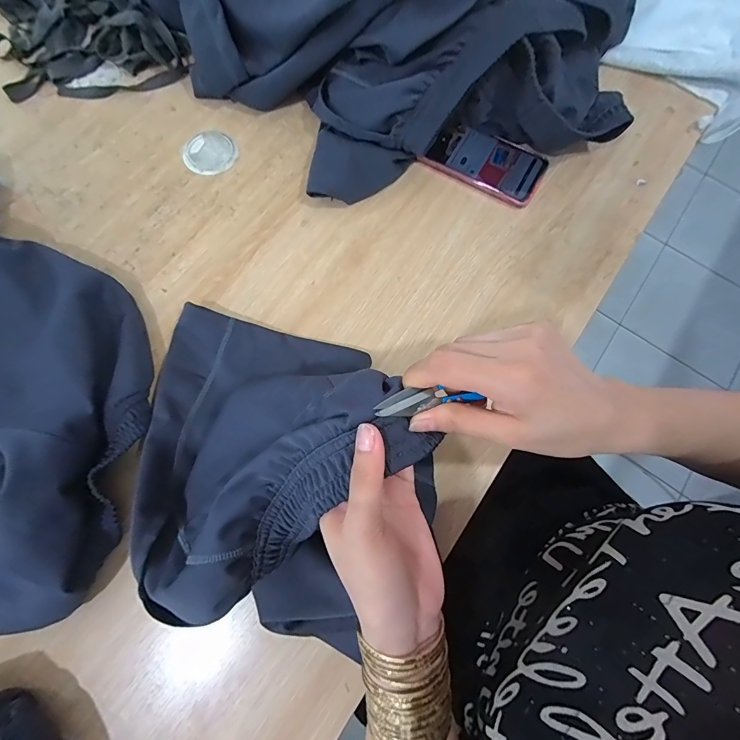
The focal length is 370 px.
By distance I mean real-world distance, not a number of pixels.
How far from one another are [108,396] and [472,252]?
415 mm

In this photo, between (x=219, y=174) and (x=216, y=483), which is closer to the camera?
(x=216, y=483)

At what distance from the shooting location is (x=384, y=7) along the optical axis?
1.332 ft

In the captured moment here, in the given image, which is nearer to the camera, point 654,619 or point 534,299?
point 654,619

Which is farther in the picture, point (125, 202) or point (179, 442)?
point (125, 202)

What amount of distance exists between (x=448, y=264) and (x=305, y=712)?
0.460m

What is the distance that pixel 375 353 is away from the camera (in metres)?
0.408

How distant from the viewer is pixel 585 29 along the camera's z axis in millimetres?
434

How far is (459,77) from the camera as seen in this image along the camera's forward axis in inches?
16.34

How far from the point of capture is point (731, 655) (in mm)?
157

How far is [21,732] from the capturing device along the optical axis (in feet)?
0.923

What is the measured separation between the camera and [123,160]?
46.3 centimetres

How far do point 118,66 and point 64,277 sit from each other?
0.331m

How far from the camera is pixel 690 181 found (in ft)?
4.650

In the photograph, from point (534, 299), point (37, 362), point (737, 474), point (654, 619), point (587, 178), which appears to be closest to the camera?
point (654, 619)

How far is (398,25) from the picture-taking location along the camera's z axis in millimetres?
416

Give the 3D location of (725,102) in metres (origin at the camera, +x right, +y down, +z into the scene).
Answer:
(0.508, -0.382, 0.533)

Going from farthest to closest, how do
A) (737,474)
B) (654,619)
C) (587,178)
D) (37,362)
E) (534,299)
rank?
(587,178) > (534,299) > (37,362) > (737,474) > (654,619)

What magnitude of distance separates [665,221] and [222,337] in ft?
5.489

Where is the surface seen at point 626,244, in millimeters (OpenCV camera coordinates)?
(312, -153, 454)

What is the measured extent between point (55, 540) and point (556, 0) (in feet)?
2.374

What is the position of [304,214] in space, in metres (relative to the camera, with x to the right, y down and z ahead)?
(-0.080, -0.189, 0.454)

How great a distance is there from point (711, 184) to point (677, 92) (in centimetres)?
130.1
